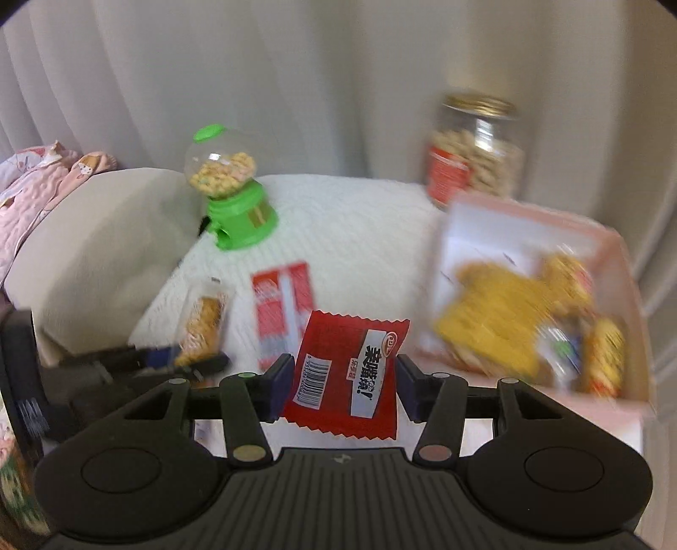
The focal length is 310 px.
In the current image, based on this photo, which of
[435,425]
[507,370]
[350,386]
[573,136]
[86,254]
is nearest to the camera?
[435,425]

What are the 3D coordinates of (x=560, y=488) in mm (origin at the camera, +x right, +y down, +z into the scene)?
(41, 38, 39)

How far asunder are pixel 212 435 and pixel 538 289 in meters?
0.310

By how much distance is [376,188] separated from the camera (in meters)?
0.422

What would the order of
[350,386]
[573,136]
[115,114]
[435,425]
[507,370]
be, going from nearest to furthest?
1. [435,425]
2. [350,386]
3. [507,370]
4. [573,136]
5. [115,114]

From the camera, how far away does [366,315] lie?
11.50 inches

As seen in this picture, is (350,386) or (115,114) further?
(115,114)

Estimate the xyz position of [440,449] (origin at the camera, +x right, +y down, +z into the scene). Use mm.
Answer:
(21, 35, 58)

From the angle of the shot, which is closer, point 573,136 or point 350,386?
point 350,386

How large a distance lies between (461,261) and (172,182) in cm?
35.7

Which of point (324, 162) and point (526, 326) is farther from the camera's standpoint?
point (324, 162)

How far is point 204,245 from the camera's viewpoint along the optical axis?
1.269ft

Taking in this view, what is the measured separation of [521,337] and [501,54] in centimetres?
31.5

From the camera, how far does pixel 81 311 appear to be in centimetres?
23.7

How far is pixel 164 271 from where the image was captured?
0.352 m

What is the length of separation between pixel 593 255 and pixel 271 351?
0.353 meters

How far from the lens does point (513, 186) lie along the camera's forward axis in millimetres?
327

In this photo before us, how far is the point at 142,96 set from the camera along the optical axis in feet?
1.139

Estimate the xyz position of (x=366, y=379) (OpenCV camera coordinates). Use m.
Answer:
(0.010, 0.040, 0.129)

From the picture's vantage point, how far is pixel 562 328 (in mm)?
218

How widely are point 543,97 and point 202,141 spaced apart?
1.284ft

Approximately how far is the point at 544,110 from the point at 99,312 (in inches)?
21.91

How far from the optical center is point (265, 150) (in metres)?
0.449
